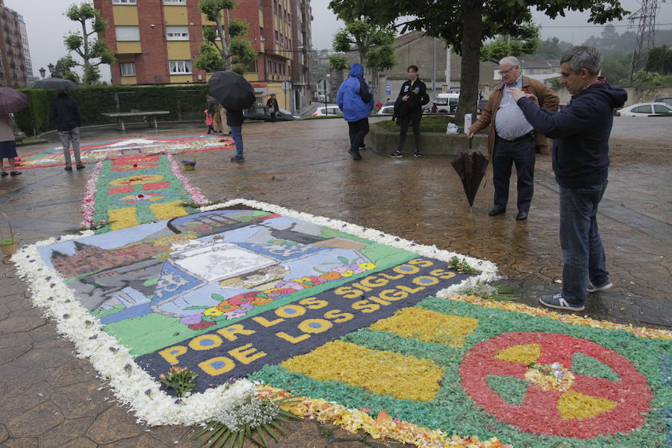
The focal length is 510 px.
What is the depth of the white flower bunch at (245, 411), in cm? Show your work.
Edges: (213, 412), (280, 412)
Physical size ≈ 32.2 cm
Size in pixels = 280 − 213 = 67 px
Distance from the camera = focal length × physical size / size in pixels = 510 × 32.2 / 67 = 245.1 cm
